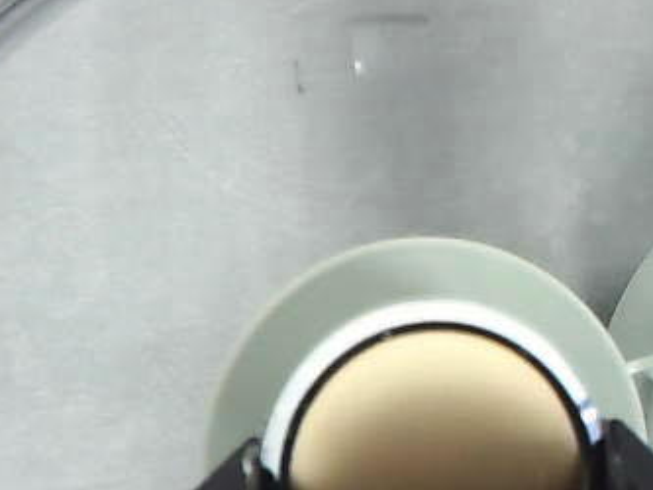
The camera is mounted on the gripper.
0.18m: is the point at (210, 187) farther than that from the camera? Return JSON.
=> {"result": true}
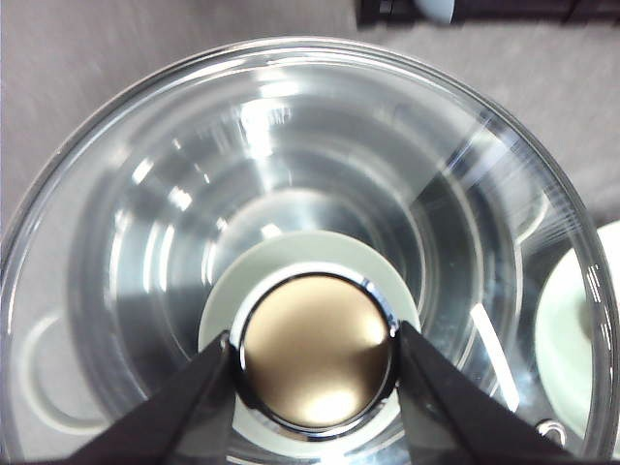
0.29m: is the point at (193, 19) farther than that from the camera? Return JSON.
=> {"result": true}
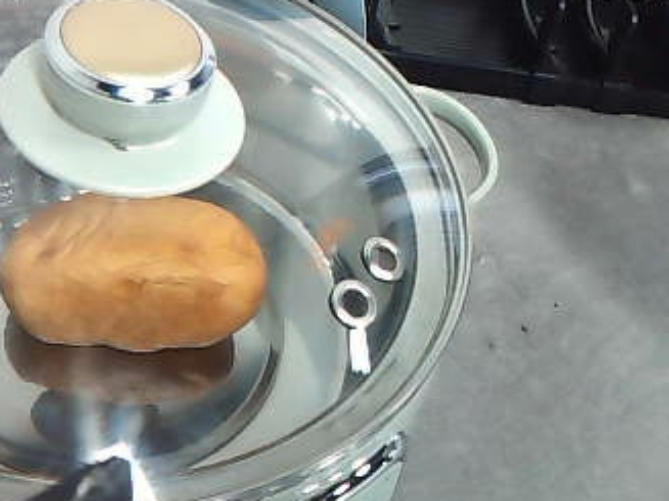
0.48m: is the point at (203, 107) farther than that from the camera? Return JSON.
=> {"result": false}
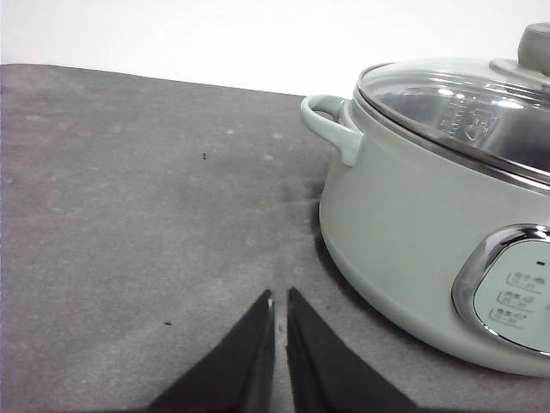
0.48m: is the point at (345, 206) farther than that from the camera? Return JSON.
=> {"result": false}
